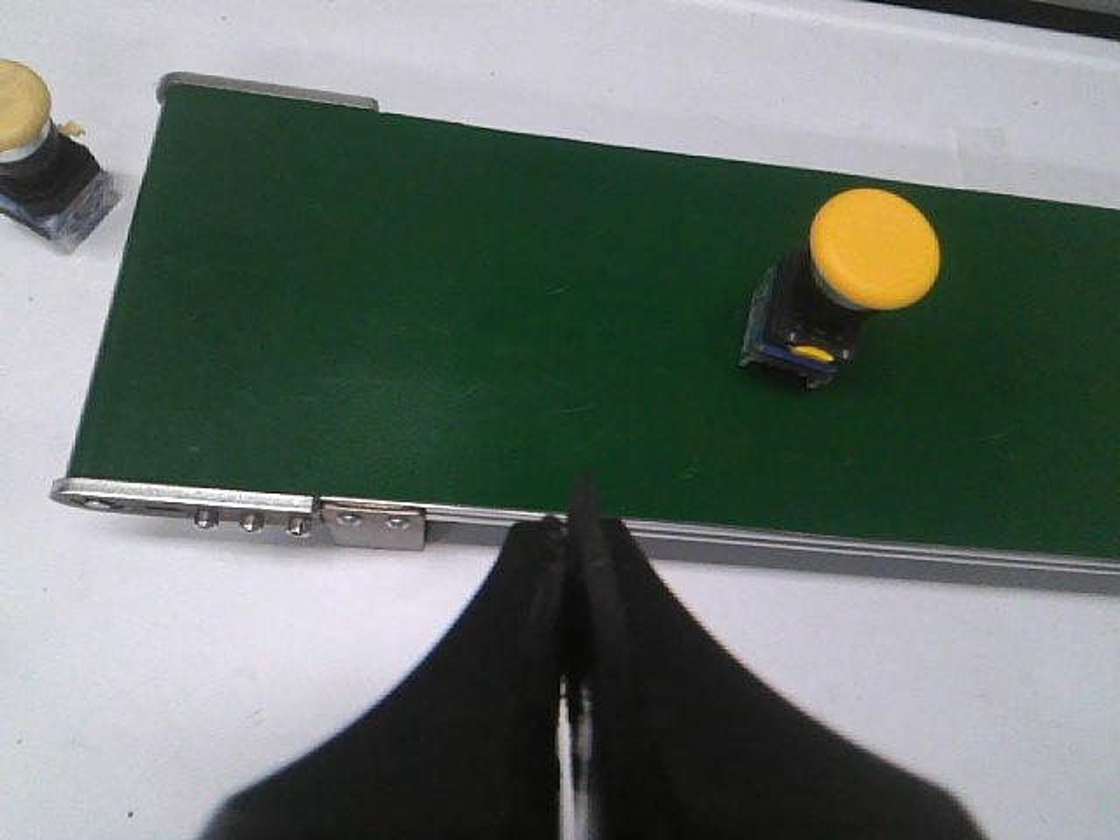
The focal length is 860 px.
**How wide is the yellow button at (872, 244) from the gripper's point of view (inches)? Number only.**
1.4

